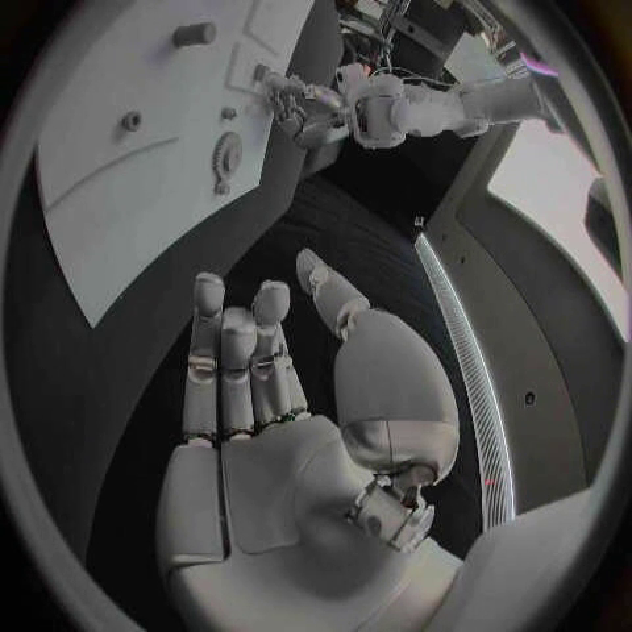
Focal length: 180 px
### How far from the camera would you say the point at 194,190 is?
18.3 cm.

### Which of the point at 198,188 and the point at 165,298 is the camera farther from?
The point at 165,298.

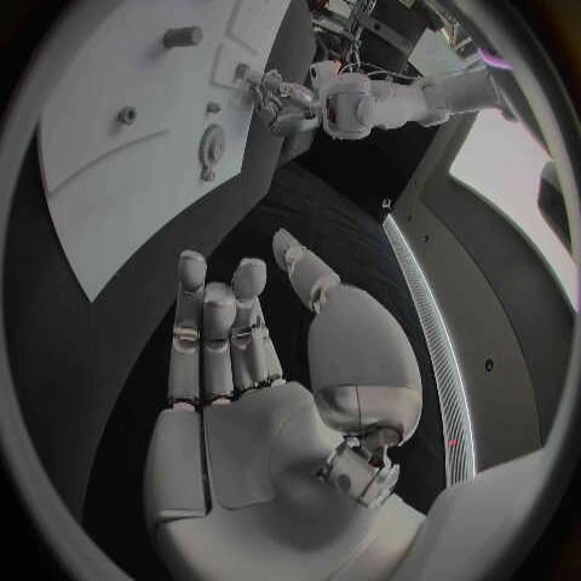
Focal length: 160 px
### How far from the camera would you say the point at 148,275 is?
21.0 cm.

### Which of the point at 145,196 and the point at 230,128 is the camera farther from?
The point at 230,128.

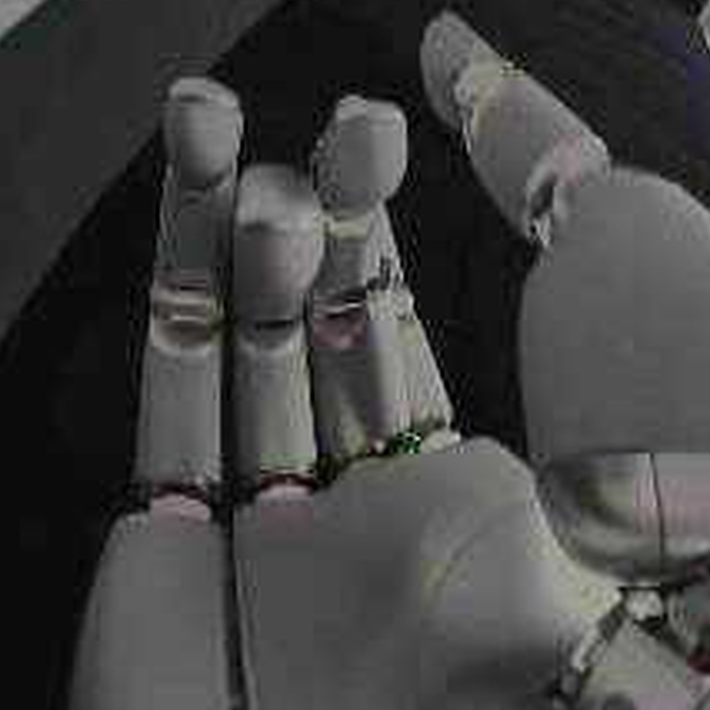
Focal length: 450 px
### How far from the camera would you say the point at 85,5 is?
21.9 cm.

